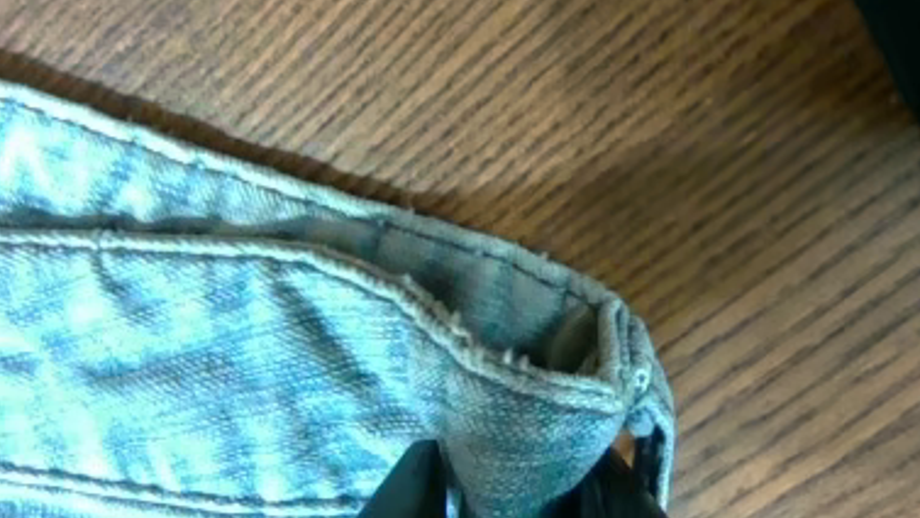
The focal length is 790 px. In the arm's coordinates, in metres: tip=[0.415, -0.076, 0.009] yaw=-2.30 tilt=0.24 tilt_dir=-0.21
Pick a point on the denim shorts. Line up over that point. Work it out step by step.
Denim shorts: at (118, 348)
Going straight down, the gripper lands at: (522, 479)
Error right in the picture ≈ -0.063 m
Error up in the picture ≈ 0.006 m
Picture right, in the arm's axes = (cos(yaw), sin(yaw)) = (cos(-2.30), sin(-2.30)) = (-0.666, -0.746)
Picture up, in the arm's axes = (-sin(yaw), cos(yaw)) = (0.746, -0.666)
Move = error right * picture right + error up * picture up = -0.063 * (-0.666, -0.746) + 0.006 * (0.746, -0.666) = (0.046, 0.043) m
New position = tip + move = (0.415, -0.076) + (0.046, 0.043) = (0.461, -0.033) m
Length of the move = sqrt(0.046^2 + 0.043^2) = 0.063 m
Lined up before moving (within 0.02 m)? 0.063 >= 0.02, so no
